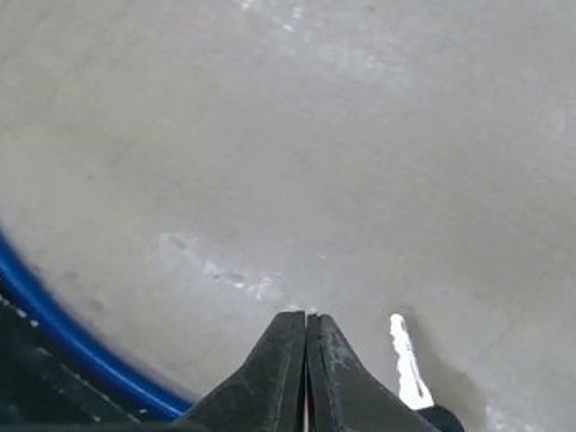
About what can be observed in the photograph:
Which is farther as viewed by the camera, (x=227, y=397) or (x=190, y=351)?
(x=190, y=351)

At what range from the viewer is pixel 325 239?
0.918ft

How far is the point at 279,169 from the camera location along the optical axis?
28.6 centimetres

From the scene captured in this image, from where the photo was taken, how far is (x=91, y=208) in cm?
31.8

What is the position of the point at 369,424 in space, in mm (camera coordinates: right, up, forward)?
(10, -25, 83)

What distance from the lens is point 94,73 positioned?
0.315 meters

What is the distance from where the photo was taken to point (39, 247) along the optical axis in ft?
1.078

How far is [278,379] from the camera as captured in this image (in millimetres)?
100

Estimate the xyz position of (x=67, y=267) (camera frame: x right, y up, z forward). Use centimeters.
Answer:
(-10.0, -2.3, 32.4)

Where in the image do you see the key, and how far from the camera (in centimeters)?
[404, 361], 26.9 centimeters

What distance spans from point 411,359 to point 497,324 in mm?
35

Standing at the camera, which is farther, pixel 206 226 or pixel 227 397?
pixel 206 226

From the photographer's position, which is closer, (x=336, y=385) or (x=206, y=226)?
(x=336, y=385)

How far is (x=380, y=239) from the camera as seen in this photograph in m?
0.272

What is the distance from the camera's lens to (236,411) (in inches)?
3.44

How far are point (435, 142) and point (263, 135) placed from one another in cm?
7.0

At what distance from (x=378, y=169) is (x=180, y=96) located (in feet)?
0.300

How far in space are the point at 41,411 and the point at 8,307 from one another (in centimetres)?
5.0
